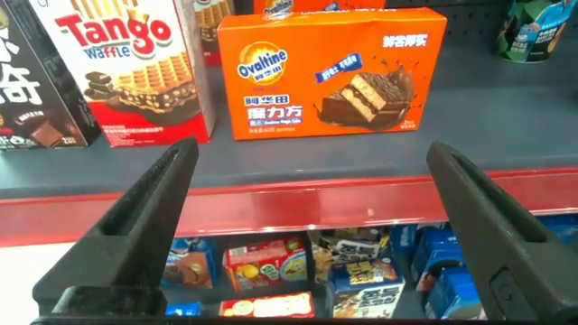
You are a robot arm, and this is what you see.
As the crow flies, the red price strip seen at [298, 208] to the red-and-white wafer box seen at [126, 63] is sixteen centimetres.
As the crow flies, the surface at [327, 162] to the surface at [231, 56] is eleven centimetres.
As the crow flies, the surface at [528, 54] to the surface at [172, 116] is forty-six centimetres.
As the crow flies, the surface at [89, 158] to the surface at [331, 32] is twenty-two centimetres.
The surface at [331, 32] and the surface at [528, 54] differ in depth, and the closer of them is the surface at [331, 32].
